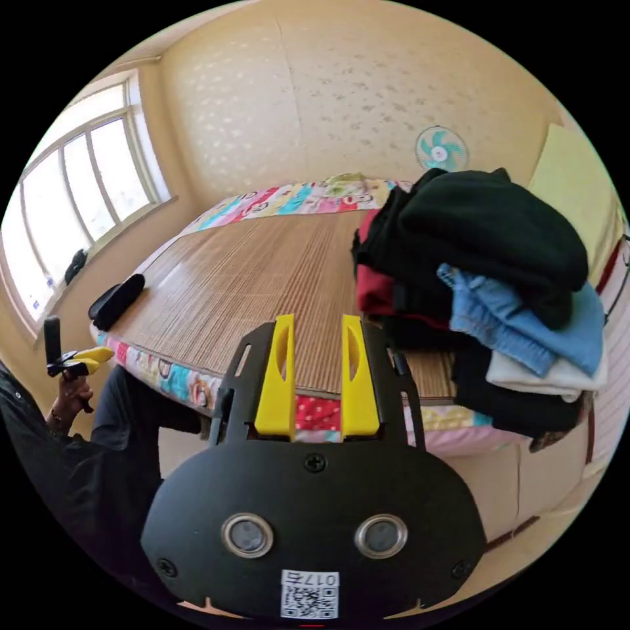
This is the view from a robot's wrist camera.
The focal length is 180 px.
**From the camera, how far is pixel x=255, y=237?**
64 cm

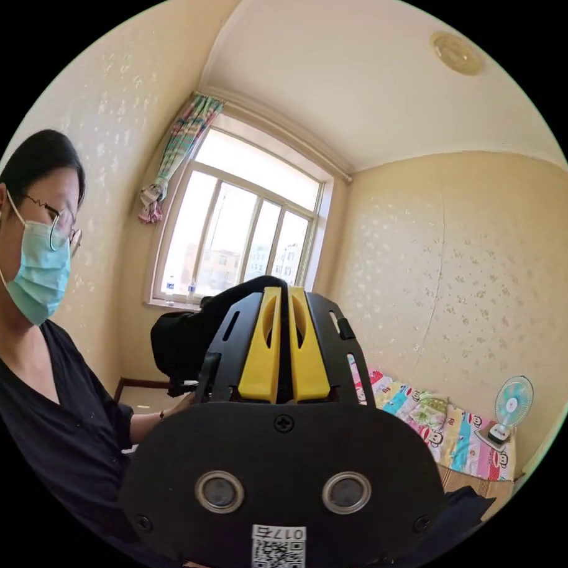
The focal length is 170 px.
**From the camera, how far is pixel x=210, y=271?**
160 cm

